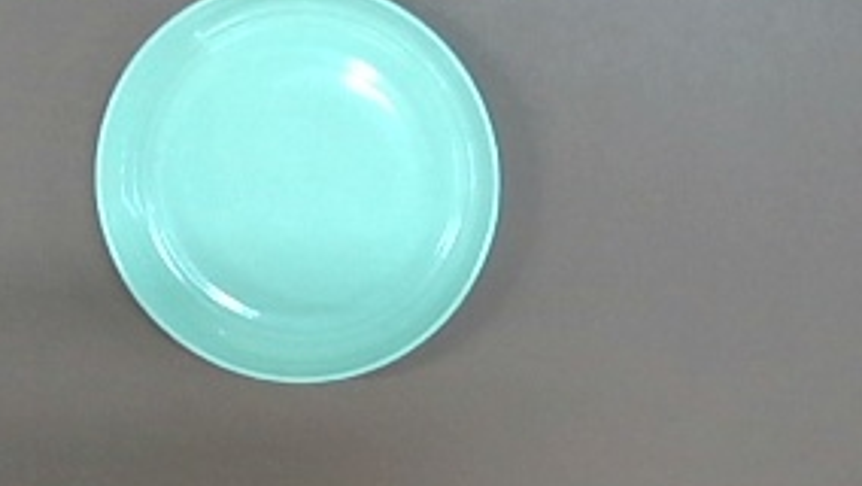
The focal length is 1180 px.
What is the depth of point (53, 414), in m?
0.623
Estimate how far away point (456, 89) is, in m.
0.575
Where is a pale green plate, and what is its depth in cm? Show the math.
Location: (302, 174)
Edge pixels: (153, 34), (443, 324)
Apparent size = √((443 − 153)² + (324 − 34)²) = 410 px
Actual size ≈ 20.0 cm
Depth = focal length × actual size / apparent size = 1180 × 20.0 / 410 = 57.6 cm
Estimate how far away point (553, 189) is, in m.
0.598
